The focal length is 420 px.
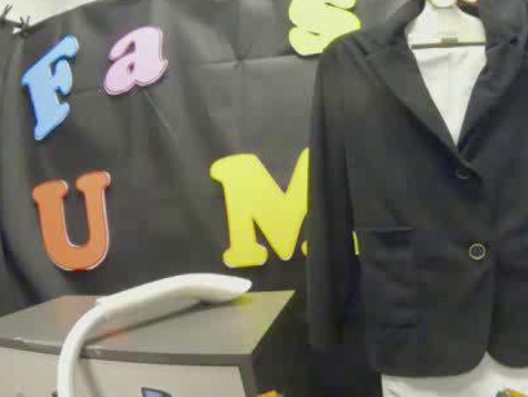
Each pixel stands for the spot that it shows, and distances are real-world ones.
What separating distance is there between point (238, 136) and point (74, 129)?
22.33 inches

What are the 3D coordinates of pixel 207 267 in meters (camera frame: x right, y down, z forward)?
(-0.159, 0.204, 1.109)

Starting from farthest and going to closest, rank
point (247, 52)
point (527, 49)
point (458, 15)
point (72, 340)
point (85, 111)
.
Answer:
point (85, 111) > point (247, 52) > point (458, 15) > point (527, 49) > point (72, 340)

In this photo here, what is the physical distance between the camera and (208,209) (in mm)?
1095

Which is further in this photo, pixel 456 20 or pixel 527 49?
pixel 456 20

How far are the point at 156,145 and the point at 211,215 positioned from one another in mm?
278

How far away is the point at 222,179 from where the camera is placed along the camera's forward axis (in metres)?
1.08

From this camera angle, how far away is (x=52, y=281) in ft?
4.08

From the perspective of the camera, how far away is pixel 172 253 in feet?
3.73

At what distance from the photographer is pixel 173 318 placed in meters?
0.60

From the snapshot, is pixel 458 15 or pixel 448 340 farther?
pixel 458 15

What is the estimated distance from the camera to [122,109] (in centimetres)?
116.4

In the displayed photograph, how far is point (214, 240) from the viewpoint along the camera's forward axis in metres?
1.09

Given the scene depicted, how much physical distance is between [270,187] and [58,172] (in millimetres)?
716

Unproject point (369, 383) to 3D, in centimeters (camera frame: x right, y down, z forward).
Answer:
(25.4, 56.0, 97.6)

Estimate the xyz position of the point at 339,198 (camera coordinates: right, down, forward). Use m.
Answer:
(0.116, 0.000, 0.639)

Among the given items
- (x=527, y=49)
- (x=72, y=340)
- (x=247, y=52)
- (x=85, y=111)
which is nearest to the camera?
(x=72, y=340)

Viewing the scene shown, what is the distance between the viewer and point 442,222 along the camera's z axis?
0.54 metres

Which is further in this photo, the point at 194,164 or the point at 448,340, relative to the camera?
the point at 194,164

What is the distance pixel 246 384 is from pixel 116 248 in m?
0.87

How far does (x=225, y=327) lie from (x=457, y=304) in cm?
32.2

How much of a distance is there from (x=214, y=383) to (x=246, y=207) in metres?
0.67

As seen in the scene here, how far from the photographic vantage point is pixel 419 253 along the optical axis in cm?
54.9
